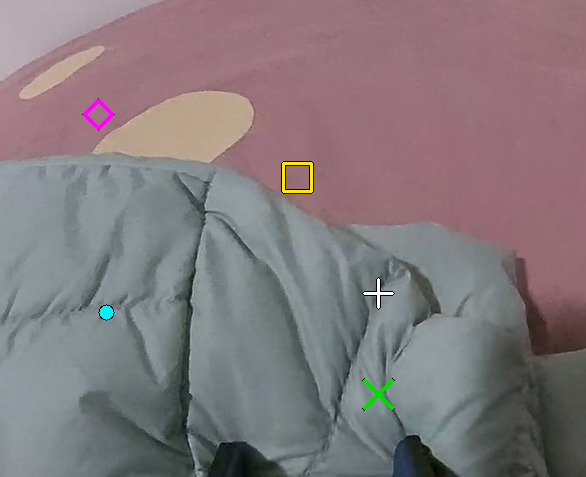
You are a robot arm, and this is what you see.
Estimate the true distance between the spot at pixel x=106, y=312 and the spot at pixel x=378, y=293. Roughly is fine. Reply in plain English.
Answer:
Straight line: 72 mm.
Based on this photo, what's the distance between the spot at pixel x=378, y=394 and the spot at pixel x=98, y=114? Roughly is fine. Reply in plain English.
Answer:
About 300 mm, straight-line.
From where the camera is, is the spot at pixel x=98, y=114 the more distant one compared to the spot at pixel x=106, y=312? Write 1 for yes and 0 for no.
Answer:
1
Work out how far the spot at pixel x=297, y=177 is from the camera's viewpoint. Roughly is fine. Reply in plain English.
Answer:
The depth is 213 mm.
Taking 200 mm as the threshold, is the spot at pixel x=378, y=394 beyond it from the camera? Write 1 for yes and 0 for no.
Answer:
0
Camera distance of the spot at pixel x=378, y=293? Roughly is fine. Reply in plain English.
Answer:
I'd say 124 mm.
